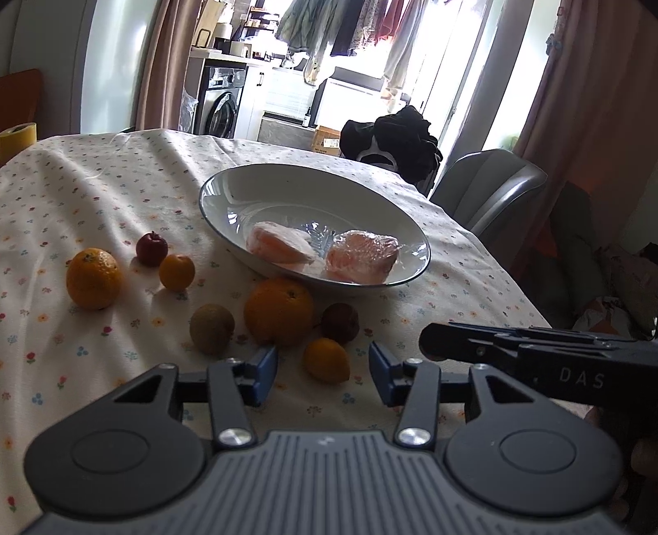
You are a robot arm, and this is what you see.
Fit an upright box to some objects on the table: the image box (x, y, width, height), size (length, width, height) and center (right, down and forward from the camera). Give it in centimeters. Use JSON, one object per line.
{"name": "small orange fruit", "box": [302, 338, 48, 46], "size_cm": [2.8, 1.6, 1.9], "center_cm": [-0.1, 5.4, 16.7]}
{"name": "orange", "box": [243, 277, 70, 69], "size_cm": [3.8, 2.7, 3.4], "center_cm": [-3.0, 3.0, 17.4]}

